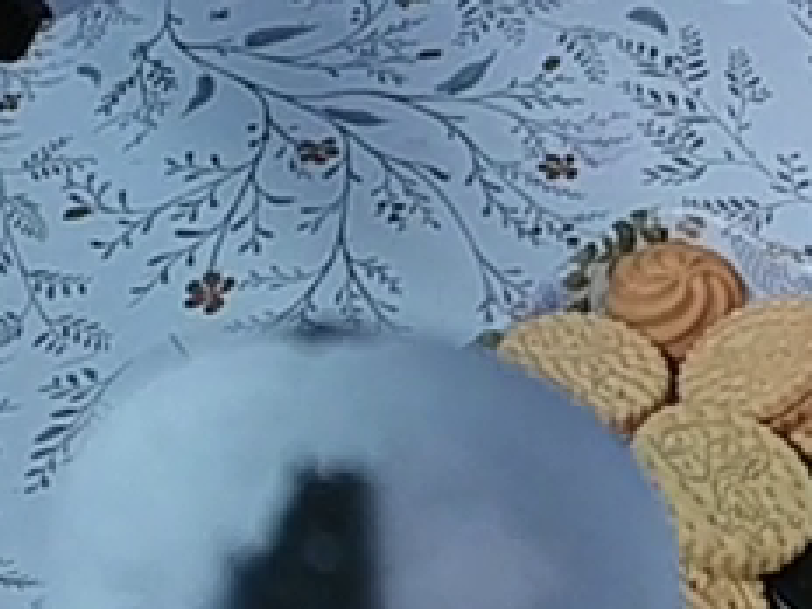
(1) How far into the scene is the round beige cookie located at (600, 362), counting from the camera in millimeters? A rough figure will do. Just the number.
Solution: 319
